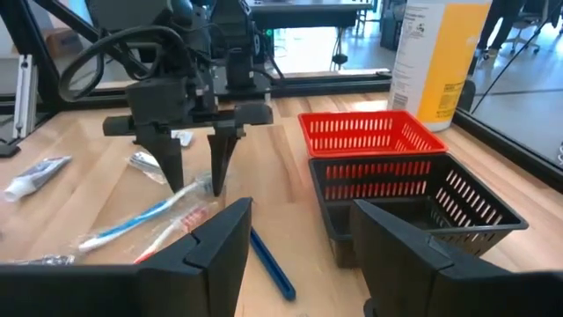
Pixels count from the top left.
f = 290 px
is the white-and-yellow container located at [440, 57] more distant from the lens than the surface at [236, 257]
Yes.
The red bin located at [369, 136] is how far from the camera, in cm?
It's roughly 40.8 cm from the lens.
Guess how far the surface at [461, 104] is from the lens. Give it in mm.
Maybe 527 mm.
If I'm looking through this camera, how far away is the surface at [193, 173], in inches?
About 14.7 in.
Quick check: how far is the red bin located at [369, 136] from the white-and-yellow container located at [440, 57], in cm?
Straight line: 14.9 cm.
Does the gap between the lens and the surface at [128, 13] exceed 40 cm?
No.
